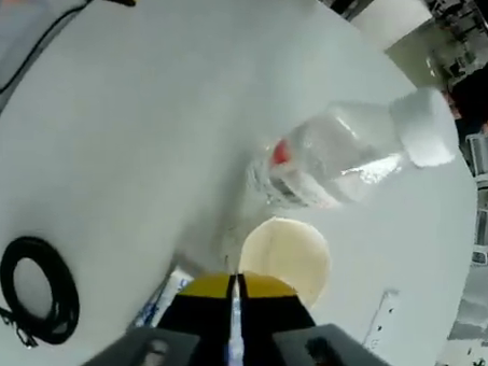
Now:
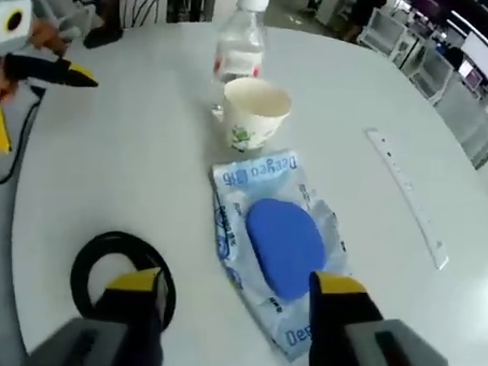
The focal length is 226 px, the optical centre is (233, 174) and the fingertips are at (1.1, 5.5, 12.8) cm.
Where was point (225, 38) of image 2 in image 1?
[315, 148]
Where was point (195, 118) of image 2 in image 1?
[219, 172]
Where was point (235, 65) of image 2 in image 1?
[300, 189]
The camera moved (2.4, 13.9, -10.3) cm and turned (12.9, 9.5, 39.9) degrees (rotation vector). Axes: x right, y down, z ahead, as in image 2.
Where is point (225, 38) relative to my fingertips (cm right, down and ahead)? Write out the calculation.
Same point in image 1: (315, 148)
Lens distortion: too large to triangulate
Estimated depth ≈ 22.0 cm
Right of the camera ≈ -0.9 cm
Down from the camera ≈ -15.3 cm
From the fingertips = (right, down, depth) − fingertips = (-0.9, -15.3, 22.0) − (1.1, 5.5, 12.8) = (-2.0, -20.8, 9.2) cm
Would closing now pinch that exact spot? no
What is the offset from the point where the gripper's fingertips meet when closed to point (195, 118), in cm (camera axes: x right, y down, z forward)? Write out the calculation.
Same point in image 1: (219, 172)
Lens distortion: small
With the camera's turn undone = (219, 172) rotated by (-12.9, -9.5, -39.9) degrees = (202, 243)
Parallax in y = 243 − 118 = 125 px
Pixels from centre = 243 − 174 = 69 px
Depth = (focal length × move down − pixels from centre × move ahead) / parallax = (226 × 13.9 − 69 × (-10.3)) / 125 = (3141.4 − (-710.7)) / 125 = 3852.1 / 125 = 30.8 cm
Right of the camera ≈ -5.4 cm
Down from the camera ≈ -7.9 cm
From the fingertips = (right, down, depth) − fingertips = (-5.4, -7.9, 30.8) − (1.1, 5.5, 12.8) = (-6.5, -13.4, 18.0) cm
Would closing now pinch that exact spot? no
